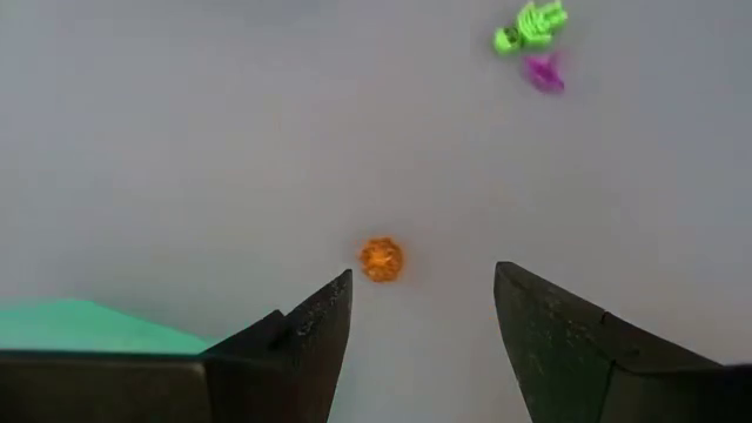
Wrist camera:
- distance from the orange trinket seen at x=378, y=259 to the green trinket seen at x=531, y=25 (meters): 0.136
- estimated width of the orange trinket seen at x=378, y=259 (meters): 0.022
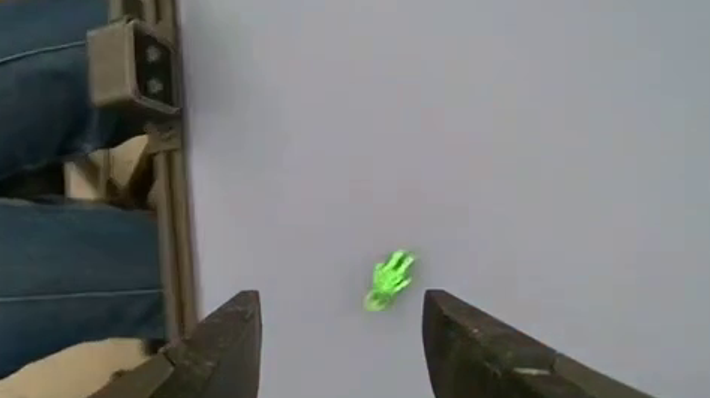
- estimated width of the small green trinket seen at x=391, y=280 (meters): 0.020
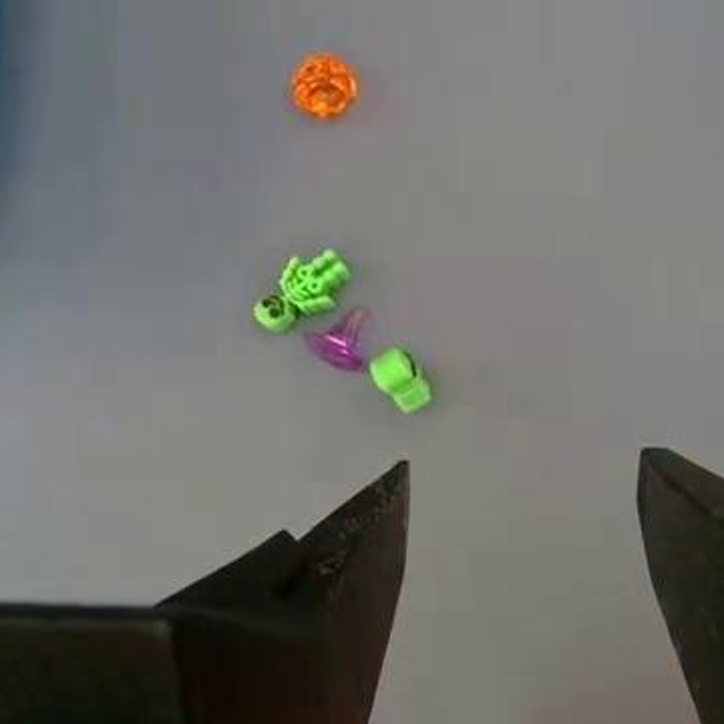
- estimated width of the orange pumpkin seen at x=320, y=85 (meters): 0.024
